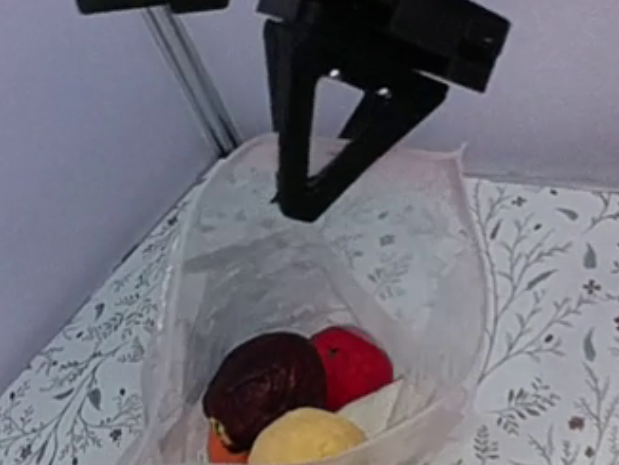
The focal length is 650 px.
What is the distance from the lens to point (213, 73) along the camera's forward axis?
32.92 inches

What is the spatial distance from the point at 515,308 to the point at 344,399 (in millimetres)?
173

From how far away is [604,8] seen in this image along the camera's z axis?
0.52m

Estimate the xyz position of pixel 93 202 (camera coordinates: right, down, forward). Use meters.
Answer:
(-0.260, -0.037, 0.752)

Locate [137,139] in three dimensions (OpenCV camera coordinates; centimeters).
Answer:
(-21.7, -11.9, 79.7)

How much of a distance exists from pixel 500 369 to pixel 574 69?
0.30 metres

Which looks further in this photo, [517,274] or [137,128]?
[137,128]

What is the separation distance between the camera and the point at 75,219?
0.73 metres

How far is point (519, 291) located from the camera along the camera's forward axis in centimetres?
52.7

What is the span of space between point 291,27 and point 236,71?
61.3 cm

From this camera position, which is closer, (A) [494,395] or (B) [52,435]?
(A) [494,395]

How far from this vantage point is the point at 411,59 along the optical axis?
0.756 feet

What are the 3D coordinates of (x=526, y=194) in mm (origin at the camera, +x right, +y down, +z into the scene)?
(213, -36, 610)

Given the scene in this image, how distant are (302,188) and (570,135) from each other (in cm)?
47.7

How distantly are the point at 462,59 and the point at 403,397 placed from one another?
278 mm

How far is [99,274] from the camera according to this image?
76.9cm

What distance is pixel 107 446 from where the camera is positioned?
547 millimetres

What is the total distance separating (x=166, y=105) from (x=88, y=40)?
0.15 metres

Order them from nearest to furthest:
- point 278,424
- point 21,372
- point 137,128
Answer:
point 278,424
point 21,372
point 137,128

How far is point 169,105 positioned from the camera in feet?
2.74

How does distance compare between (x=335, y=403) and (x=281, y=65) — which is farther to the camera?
(x=335, y=403)

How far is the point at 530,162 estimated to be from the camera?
684mm

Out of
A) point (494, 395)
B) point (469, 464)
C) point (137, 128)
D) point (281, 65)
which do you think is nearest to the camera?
point (281, 65)
